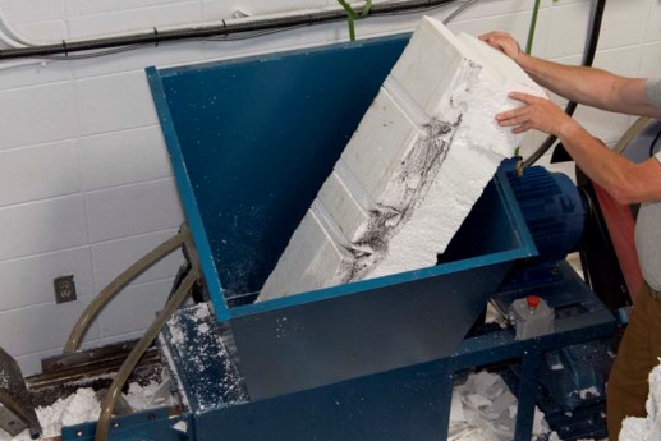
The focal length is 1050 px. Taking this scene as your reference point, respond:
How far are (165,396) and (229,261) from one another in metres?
0.44

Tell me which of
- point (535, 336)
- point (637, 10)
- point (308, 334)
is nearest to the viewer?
point (308, 334)

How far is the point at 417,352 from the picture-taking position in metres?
2.74

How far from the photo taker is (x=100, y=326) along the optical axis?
347 centimetres

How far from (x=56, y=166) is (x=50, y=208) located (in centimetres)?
14

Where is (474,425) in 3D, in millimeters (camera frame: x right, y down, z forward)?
(453, 641, 3288)

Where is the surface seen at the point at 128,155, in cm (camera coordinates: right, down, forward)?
(-61, -20, 320)

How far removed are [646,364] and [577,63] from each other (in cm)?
122

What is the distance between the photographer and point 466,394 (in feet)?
11.1

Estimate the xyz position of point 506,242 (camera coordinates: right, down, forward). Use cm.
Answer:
(44, 6, 266)

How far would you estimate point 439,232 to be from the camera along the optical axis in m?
2.66

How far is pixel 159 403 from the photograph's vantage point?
3.04m

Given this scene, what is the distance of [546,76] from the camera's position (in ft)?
9.53

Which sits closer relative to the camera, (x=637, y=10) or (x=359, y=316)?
(x=359, y=316)

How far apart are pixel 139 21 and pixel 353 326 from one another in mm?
1115

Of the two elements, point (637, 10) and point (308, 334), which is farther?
point (637, 10)

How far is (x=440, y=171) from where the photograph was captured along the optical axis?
257 cm

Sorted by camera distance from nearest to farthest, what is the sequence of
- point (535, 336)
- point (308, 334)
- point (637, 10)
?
point (308, 334), point (535, 336), point (637, 10)

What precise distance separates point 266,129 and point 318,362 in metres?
0.68

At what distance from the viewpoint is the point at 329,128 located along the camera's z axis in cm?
297

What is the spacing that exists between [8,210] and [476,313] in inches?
56.3

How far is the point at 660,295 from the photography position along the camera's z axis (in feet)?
9.09

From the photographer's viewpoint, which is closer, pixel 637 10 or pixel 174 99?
pixel 174 99
